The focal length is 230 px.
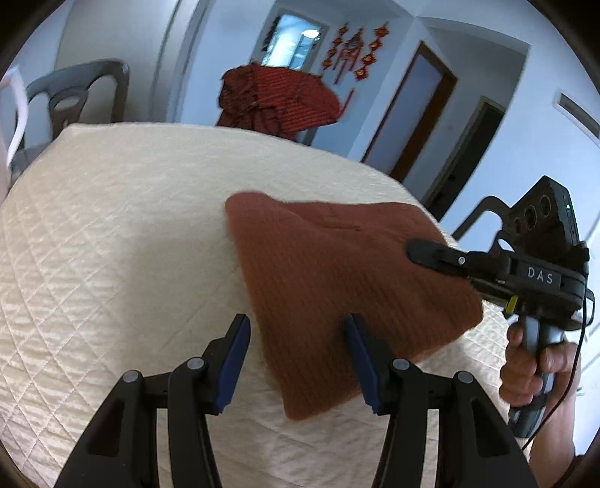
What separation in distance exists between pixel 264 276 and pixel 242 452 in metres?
0.12

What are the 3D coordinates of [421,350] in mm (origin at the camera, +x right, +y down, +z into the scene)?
(79, 59, 122)

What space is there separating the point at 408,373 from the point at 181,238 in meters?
0.20

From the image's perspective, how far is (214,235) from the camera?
209mm

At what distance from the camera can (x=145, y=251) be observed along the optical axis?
6.56 inches

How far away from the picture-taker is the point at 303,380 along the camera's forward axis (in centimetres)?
11.5

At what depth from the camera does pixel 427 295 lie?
0.14 metres

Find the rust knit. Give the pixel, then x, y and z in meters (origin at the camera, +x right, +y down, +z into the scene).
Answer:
[336,284], at (0.027, 0.018, 0.150)

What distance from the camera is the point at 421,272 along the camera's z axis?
5.78 inches

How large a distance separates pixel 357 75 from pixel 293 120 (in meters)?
2.02

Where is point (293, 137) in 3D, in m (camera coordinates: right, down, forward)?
(-0.009, -0.479, 0.834)

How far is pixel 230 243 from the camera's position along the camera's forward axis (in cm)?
20.9

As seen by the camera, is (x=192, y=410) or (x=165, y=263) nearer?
(x=192, y=410)

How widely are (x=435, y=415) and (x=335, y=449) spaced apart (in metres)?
0.10

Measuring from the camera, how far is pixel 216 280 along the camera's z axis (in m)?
0.17

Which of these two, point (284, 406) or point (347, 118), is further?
point (347, 118)

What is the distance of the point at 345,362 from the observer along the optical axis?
12.0cm

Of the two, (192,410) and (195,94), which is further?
(195,94)
